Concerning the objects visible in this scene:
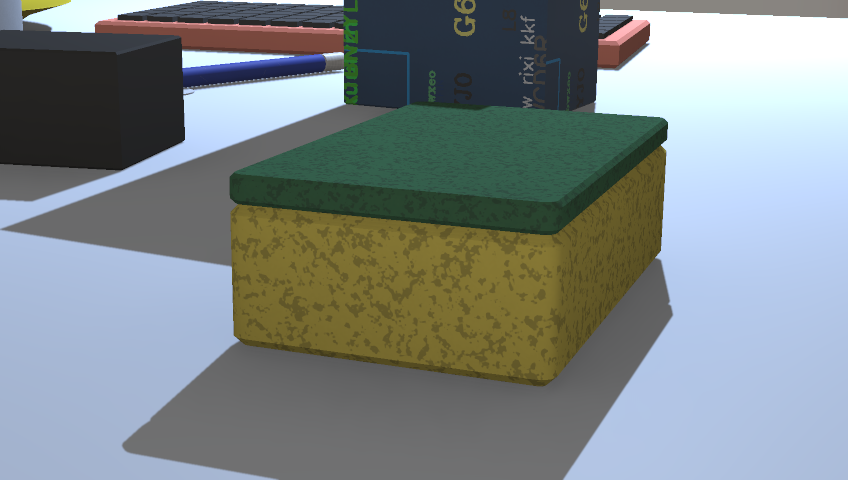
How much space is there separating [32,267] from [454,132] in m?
0.107

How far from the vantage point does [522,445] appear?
221mm

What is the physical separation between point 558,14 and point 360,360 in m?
0.300

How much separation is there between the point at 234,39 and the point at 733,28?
352 millimetres

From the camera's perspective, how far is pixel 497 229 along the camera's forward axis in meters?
0.241

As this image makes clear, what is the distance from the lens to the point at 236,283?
26.3 centimetres

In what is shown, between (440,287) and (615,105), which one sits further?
(615,105)

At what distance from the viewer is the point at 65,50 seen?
42.6cm

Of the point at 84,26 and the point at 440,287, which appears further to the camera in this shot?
the point at 84,26

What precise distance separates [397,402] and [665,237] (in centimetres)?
13.8

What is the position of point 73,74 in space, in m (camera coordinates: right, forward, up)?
(-0.111, 0.426, 0.053)

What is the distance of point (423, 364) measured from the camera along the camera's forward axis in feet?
0.828

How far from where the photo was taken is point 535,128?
31.1 cm

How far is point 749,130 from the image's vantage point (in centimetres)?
51.6

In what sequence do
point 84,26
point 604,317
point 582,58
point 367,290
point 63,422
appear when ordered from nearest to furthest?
point 63,422
point 367,290
point 604,317
point 582,58
point 84,26

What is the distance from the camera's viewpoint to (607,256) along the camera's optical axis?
27.7 cm

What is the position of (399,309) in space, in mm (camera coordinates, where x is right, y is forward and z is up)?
(-5, 251, -13)
